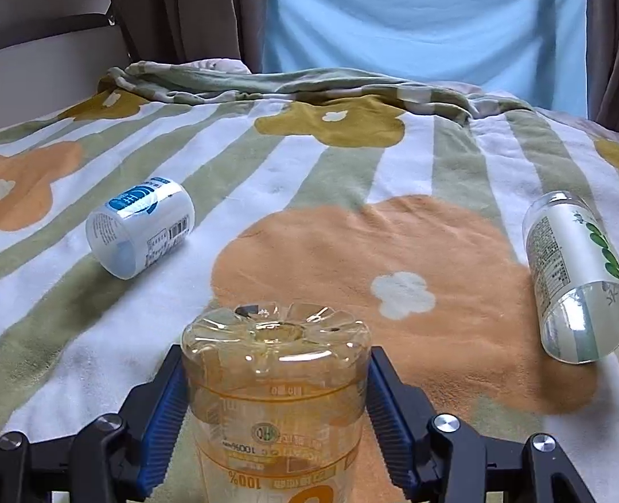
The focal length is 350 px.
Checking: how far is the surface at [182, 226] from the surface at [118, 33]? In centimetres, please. ~112.2 cm
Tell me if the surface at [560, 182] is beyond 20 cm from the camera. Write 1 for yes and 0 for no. 1
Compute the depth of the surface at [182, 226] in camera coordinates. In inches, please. ~10.6 in
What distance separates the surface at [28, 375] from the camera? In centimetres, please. ~16.0 cm
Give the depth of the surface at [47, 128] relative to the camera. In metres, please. ~0.554 m
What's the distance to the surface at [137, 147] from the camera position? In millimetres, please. ~489 mm
